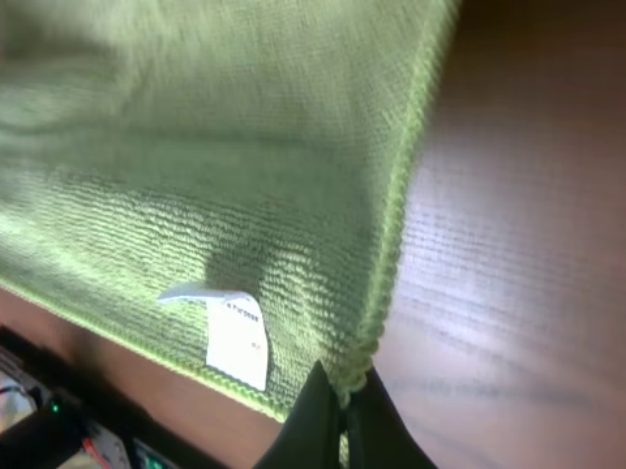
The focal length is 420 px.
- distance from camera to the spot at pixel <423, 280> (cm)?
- Roughly 19.3 cm
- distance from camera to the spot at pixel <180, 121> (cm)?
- Roughly 18.9 cm
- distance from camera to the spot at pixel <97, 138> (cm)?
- Roughly 21.1 cm
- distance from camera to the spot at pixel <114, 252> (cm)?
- Roughly 16.7 cm
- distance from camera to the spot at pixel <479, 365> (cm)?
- Roughly 19.3 cm
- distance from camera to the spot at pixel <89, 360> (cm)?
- Roughly 45.7 cm
